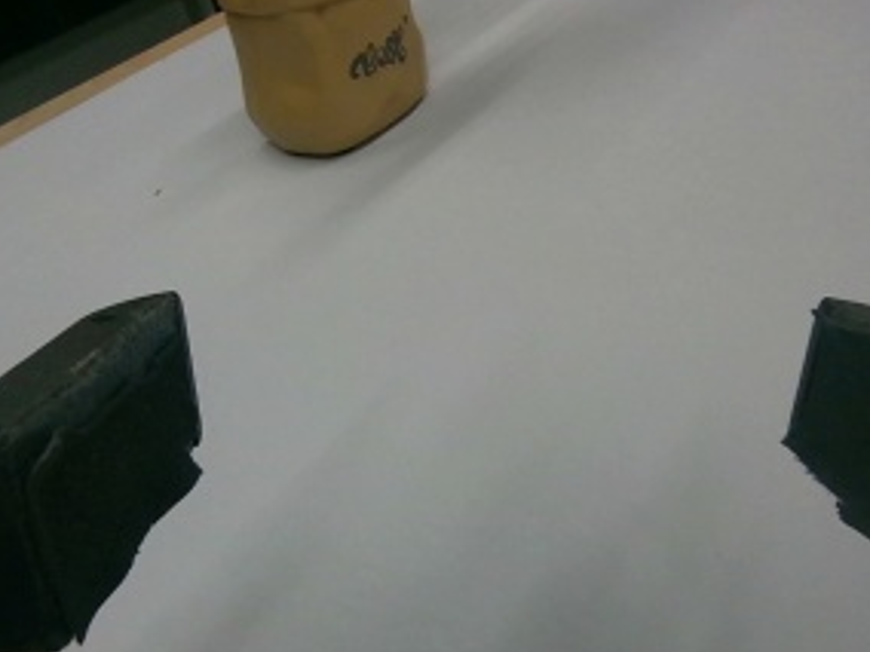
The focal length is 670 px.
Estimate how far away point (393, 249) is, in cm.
23.7
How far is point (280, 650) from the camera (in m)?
0.142
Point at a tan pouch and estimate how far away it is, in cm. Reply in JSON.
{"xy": [326, 38], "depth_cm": 25.7}
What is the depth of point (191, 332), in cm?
22.4
